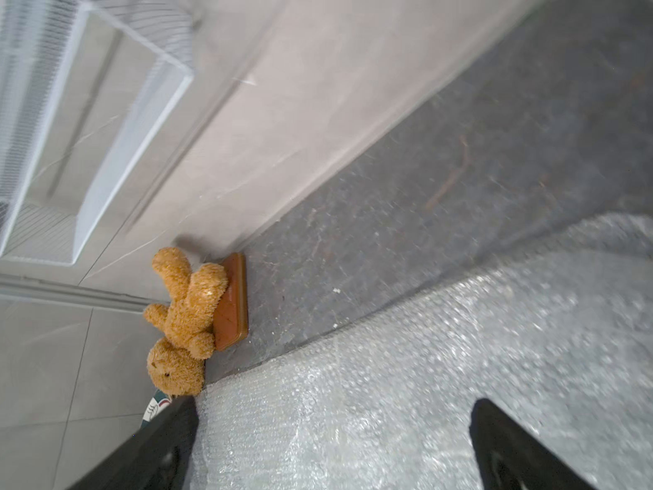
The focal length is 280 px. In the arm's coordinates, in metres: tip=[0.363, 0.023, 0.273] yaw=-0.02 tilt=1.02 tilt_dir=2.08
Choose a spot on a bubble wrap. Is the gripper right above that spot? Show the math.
Bubble wrap: at (603, 342)
Spot straight below the gripper: (504, 381)
Gap right in the image ≈ 0.084 m
Gap up in the image ≈ 0.032 m
Image right, in the arm's axes = (cos(yaw), sin(yaw)) = (cos(-0.02), sin(-0.02)) = (1.000, -0.020)
Image up, in the arm's axes = (-sin(yaw), cos(yaw)) = (0.020, 1.000)
Move = gap right × image right + gap up × image up = 0.084 × (1.000, -0.020) + 0.032 × (0.020, 1.000) = (0.085, 0.030) m
New position = tip + move = (0.363, 0.023) + (0.085, 0.030) = (0.448, 0.053) m
Distance to move = √(0.085² + 0.030²) = 0.090 m
Lined up (within 0.02 m)? 0.090 ≥ 0.02, so no
